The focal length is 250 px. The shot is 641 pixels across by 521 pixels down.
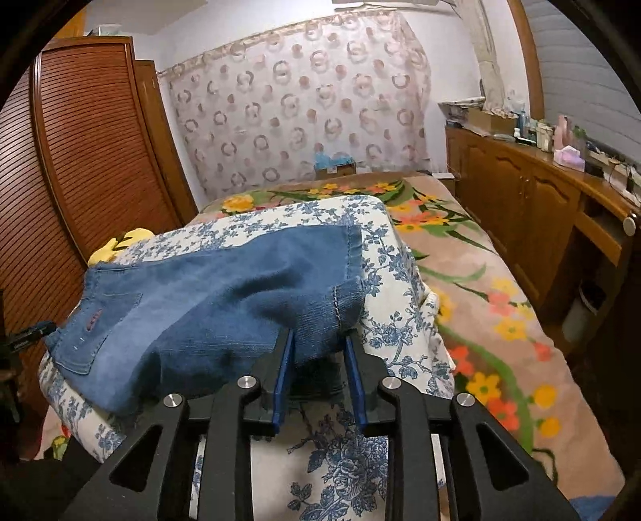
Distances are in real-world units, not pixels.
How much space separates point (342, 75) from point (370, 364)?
6.992 feet

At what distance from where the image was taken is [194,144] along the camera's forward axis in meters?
1.846

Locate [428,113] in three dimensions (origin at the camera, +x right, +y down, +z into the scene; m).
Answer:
(0.910, -1.303, 1.654)

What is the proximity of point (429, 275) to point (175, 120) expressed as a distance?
7.647 ft

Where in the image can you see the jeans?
[224,304]

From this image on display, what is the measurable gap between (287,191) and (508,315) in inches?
45.99

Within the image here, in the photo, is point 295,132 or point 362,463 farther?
point 295,132

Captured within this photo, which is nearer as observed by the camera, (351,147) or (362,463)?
(362,463)

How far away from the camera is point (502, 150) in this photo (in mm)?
965

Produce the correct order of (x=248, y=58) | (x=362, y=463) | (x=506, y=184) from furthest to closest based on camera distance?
(x=248, y=58) > (x=506, y=184) > (x=362, y=463)

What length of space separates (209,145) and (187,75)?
2.400 feet

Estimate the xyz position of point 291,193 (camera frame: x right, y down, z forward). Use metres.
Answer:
(-0.138, -0.399, 1.260)

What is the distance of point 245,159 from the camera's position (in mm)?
1952

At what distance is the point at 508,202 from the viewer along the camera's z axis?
1.053 metres

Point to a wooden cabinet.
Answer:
[533,209]

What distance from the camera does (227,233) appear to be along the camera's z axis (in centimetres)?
36.3

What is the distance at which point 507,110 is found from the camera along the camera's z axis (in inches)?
44.91

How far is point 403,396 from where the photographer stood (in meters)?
0.069

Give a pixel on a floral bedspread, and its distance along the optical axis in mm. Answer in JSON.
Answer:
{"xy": [460, 256], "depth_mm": 617}

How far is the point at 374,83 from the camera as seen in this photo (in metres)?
1.554
